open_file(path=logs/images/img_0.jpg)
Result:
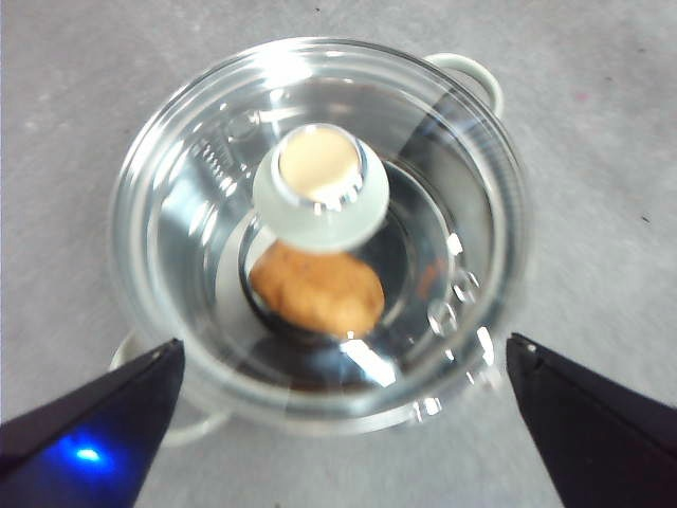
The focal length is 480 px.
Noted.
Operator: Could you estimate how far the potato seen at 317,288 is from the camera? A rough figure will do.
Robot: 12 inches
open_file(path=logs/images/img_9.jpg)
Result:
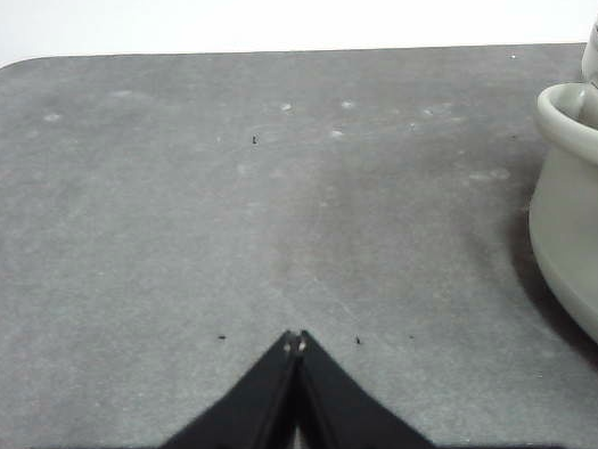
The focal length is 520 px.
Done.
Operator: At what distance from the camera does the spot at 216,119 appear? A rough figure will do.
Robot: 21 inches
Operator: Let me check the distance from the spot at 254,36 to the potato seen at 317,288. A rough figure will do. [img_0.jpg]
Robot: 12 inches
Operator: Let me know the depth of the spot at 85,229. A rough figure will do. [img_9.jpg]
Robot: 14 inches
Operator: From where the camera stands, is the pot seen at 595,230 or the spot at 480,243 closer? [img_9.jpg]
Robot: the pot seen at 595,230
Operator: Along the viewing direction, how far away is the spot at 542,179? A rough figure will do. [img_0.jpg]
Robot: 18 inches
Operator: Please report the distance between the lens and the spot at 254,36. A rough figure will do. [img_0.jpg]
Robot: 20 inches
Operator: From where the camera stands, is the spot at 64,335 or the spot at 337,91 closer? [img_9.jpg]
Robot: the spot at 64,335
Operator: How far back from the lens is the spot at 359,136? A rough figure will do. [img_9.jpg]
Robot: 19 inches
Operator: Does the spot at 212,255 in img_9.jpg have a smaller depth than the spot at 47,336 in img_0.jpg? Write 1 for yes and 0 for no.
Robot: 1
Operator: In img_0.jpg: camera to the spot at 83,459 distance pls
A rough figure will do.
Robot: 3 inches
